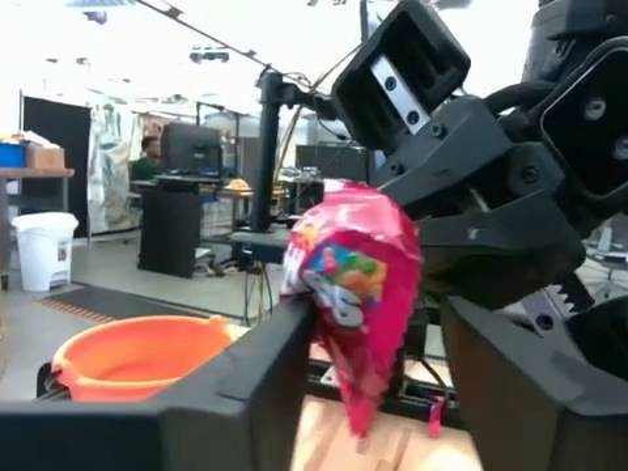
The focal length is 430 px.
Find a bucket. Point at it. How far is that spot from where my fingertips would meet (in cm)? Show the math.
Where the fingertips would meet: at (378, 313), depth ~ 11.0 cm
Bucket: at (45, 229), depth ~ 344.7 cm
Forward = object depth - fingertip depth = 344.7 - 11.0 = 333.7 cm
Right of the fingertips ~ -241.9 cm
Down from the fingertips ~ -9.9 cm
Straight-line distance = sqrt(forward**2 + right**2 + down**2) = sqrt(333.7**2 + (-241.9)**2 + (-9.9)**2) = 412.3 cm
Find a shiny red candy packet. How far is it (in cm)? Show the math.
Location: (353, 257)
Edges: (282, 286), (405, 323)
Apparent size = sqrt((405 - 282)**2 + (323 - 286)**2) = 128 px
Actual size ~ 3.1 cm
Distance from the camera = focal length * actual size / apparent size = 430 * 3.1 / 128 = 10.4 cm
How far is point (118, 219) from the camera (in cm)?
522.3
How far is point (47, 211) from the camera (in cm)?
392.2
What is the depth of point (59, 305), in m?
3.23
